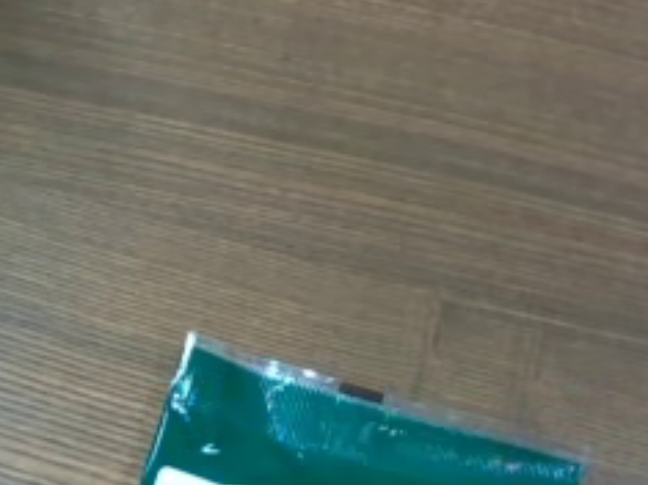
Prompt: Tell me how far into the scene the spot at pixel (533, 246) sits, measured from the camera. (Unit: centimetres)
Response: 33.8 cm

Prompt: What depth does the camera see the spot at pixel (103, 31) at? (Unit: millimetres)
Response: 329 mm

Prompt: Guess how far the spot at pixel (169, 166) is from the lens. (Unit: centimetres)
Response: 31.7 cm

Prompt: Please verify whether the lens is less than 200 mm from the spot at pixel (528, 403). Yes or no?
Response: no

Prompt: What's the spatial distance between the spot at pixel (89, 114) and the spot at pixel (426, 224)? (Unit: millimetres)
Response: 125 mm

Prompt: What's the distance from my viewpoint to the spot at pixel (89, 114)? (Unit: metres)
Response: 0.317 m

